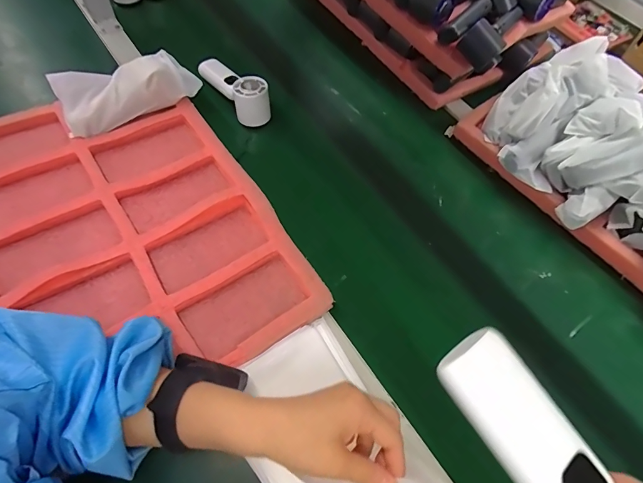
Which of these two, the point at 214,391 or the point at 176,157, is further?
the point at 176,157

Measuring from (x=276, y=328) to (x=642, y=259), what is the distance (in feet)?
1.710

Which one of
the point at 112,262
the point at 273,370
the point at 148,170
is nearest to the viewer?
the point at 273,370

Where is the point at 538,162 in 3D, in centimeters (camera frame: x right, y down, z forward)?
(33.2, -12.1, 58.5)

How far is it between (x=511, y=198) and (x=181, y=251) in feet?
1.685

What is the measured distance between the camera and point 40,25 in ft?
2.039

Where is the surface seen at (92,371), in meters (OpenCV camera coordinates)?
(-0.182, 0.103, 0.304)

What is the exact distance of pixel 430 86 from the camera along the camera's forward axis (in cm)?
69.4

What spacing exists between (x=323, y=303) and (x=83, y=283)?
0.278 metres

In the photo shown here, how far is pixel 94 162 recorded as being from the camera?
20.16 inches

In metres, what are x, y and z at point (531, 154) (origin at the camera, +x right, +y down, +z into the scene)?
(0.320, -0.133, 0.582)

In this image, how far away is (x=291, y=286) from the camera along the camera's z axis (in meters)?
0.467

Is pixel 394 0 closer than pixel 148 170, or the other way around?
pixel 148 170

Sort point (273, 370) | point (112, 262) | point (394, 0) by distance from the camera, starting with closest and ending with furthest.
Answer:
point (273, 370)
point (112, 262)
point (394, 0)

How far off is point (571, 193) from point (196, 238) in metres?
0.544

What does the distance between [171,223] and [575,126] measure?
599mm

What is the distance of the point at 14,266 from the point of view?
437 millimetres

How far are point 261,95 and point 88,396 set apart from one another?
0.462 metres

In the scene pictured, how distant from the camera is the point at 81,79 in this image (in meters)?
0.525

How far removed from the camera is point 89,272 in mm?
442

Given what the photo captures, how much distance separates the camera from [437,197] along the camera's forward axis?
1.947ft

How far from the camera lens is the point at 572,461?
7.03 inches
